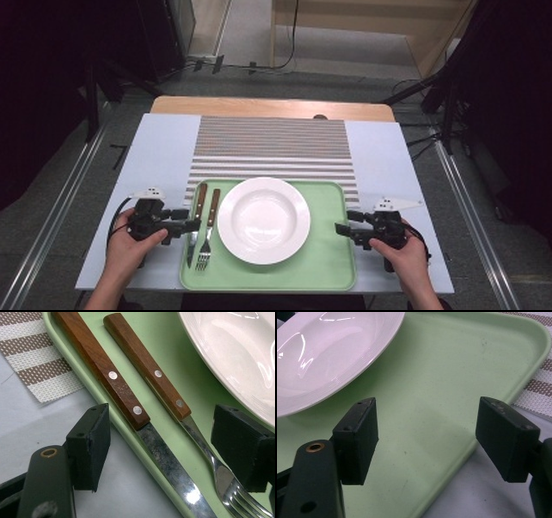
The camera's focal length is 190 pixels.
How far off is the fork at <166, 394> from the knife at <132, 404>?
The actual distance between the knife at <132, 404> and the fork at <166, 394> is close to 1.2 inches.
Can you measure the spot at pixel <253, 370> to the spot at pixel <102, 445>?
Between the spot at pixel <253, 370> and the spot at pixel <102, 445>, the distance is 8.2 inches.
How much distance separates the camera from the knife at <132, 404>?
Along the camera's viewing axis, the knife at <132, 404> is 4.6 inches out.
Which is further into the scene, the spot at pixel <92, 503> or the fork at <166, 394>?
Seen from the camera, of the spot at pixel <92, 503> and the fork at <166, 394> the further one is the fork at <166, 394>.
